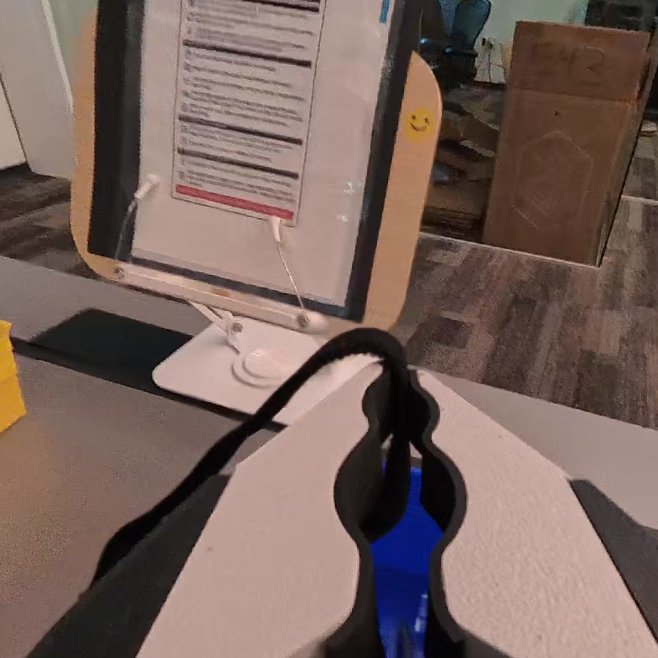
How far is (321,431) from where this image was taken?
10.6 cm

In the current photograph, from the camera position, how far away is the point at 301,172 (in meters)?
0.512

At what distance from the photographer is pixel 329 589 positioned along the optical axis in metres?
0.072

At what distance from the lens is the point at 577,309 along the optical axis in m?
2.352

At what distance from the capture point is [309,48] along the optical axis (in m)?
0.496

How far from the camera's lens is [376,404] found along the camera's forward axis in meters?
0.117

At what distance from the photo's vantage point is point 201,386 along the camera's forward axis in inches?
25.71

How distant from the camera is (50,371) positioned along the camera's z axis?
684 millimetres

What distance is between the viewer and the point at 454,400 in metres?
0.113
